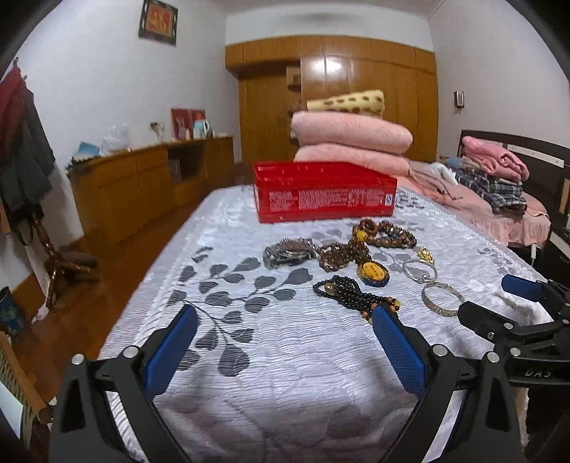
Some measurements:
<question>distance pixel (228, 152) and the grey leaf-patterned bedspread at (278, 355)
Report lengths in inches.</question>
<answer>Approximately 115.0 inches.</answer>
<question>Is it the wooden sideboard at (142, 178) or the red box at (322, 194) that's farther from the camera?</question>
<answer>The wooden sideboard.</answer>
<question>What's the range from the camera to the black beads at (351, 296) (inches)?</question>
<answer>Approximately 6.8 inches.</answer>
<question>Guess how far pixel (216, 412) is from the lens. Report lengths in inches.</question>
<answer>Approximately 3.6 inches.</answer>
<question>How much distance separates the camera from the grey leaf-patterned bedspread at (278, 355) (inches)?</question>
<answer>Approximately 5.2 inches.</answer>
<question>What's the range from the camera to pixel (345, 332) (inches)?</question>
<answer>Approximately 5.8 inches.</answer>
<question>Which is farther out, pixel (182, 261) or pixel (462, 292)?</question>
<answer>Pixel (182, 261).</answer>
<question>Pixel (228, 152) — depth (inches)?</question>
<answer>Approximately 104.7 inches.</answer>
